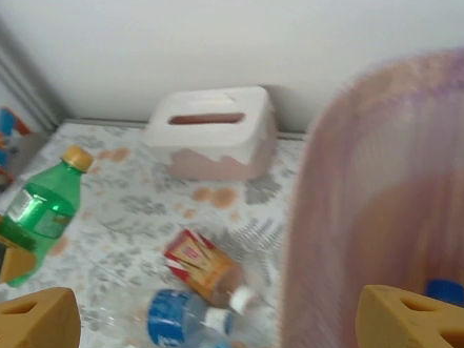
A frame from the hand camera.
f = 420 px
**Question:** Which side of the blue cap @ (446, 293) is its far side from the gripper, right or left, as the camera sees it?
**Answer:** right

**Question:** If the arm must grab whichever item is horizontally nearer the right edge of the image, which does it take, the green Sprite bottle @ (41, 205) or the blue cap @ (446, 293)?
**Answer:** the blue cap

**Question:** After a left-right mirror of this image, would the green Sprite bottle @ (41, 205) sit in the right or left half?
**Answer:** right

